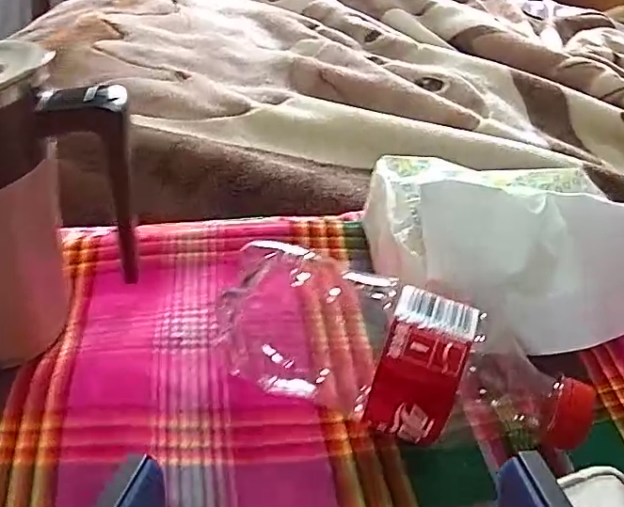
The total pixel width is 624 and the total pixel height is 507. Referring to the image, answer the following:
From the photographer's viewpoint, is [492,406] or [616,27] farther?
[616,27]

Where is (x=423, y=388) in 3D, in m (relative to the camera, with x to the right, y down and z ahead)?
(0.039, 0.047, 0.200)

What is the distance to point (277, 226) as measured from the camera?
0.33 m

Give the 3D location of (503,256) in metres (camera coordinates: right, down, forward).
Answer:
(0.088, 0.000, 0.259)

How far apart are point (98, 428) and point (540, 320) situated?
20.1cm

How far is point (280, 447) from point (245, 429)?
1.7 cm

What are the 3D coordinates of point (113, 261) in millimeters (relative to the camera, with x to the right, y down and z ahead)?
(-109, 3, 307)

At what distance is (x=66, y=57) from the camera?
0.58 m

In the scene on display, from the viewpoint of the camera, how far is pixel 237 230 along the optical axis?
326 millimetres

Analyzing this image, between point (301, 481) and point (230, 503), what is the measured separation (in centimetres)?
2.9

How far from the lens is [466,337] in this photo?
204 millimetres

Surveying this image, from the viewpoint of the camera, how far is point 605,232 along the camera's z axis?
258mm

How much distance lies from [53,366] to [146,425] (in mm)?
59

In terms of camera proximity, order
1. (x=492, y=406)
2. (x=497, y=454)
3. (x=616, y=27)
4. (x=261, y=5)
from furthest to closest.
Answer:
1. (x=616, y=27)
2. (x=261, y=5)
3. (x=492, y=406)
4. (x=497, y=454)

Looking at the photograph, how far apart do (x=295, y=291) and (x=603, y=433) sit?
0.527ft

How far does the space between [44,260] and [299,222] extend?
5.94 inches

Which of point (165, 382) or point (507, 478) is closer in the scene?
point (507, 478)

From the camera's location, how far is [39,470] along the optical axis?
0.655ft

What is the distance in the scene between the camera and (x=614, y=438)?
236mm

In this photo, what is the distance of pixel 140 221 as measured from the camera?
42.5 cm

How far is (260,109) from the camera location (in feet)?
1.88

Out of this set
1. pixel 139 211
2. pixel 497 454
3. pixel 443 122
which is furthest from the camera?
pixel 443 122

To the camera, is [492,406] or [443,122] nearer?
[492,406]
